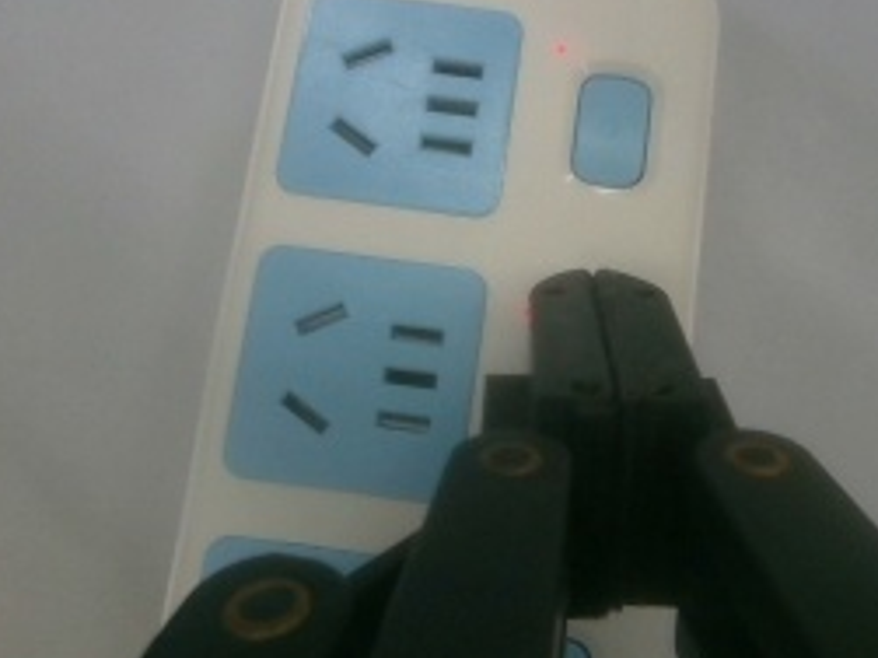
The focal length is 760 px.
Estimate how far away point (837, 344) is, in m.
0.144
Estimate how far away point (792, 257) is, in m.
0.147
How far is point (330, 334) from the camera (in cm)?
11.3
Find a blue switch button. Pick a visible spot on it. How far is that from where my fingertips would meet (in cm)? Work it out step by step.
Where the fingertips would meet: at (583, 327), depth ≈ 11.2 cm
Blue switch button: at (613, 131), depth ≈ 12.0 cm
Ahead = object depth − fingertip depth = 12.0 − 11.2 = 0.8 cm
Right of the fingertips ≈ 0.5 cm
Down from the fingertips ≈ -3.1 cm
Distance = √(ahead² + right² + down²) = √(0.8² + 0.5² + (-3.1)²) = 3.2 cm
